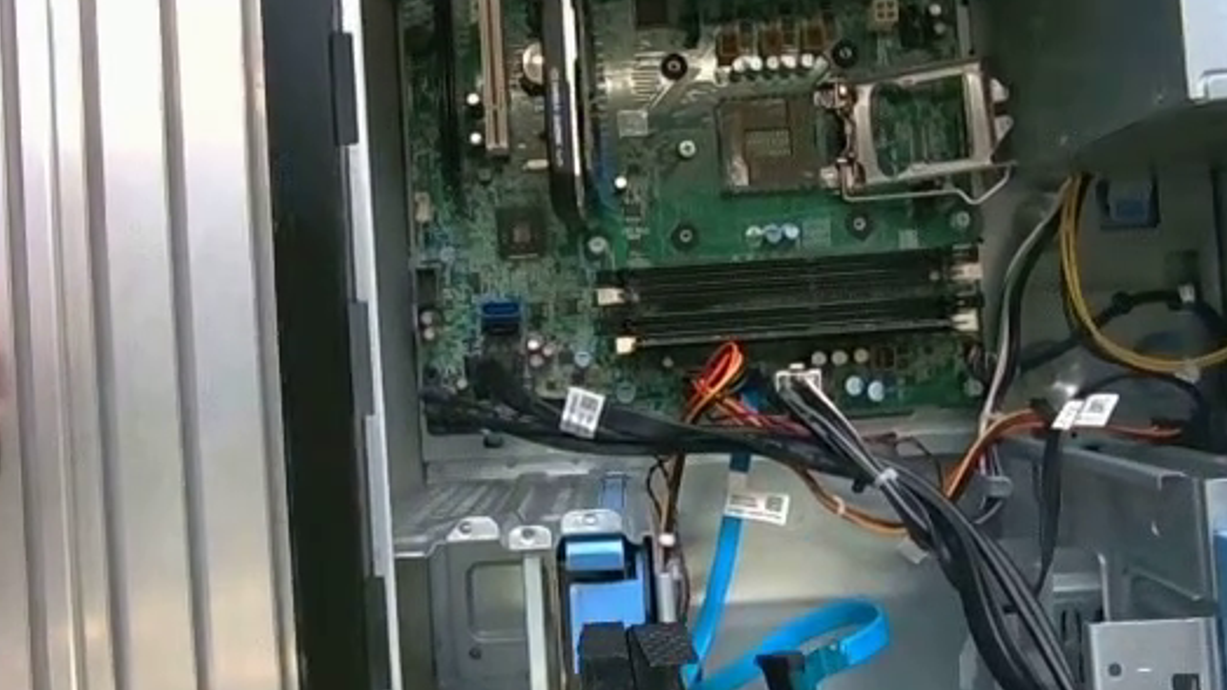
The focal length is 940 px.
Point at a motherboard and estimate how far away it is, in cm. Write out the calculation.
Pixel: (702, 116)
Edge pixels: (409, 117), (998, 131)
Size in pixels = √((998 − 409)² + (131 − 117)²) = 589 px
Physical size ≈ 24.8 cm
Depth = focal length × physical size ÷ size in pixels = 940 × 24.8 ÷ 589 = 39.6 cm
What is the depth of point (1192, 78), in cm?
25.9
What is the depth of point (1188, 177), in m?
0.403
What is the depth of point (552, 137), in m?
0.341
